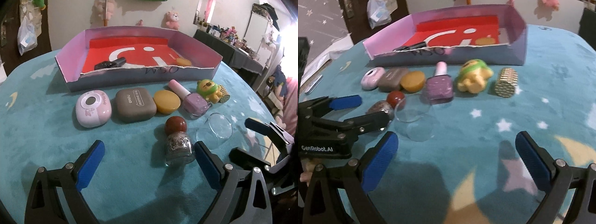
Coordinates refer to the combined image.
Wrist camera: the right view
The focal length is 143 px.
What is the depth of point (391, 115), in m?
0.158
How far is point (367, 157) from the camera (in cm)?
7.0
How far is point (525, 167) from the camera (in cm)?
10.0
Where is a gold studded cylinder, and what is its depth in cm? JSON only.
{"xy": [506, 82], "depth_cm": 15.3}
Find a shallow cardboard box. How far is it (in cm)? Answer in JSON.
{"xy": [451, 56], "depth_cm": 22.2}
